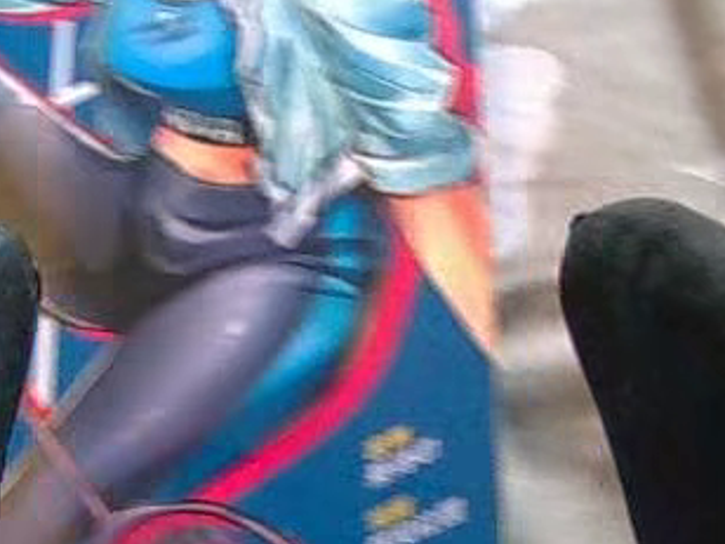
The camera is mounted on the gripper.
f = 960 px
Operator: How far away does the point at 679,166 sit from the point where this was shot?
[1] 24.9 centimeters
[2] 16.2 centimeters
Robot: 2
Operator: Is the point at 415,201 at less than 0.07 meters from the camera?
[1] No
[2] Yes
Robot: 1
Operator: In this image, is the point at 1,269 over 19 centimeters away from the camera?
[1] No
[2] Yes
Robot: 1
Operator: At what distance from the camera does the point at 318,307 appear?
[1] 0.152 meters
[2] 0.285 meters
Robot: 1
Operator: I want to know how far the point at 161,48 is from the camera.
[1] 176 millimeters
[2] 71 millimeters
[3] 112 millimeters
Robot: 1
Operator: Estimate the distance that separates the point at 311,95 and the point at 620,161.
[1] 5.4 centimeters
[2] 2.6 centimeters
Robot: 1
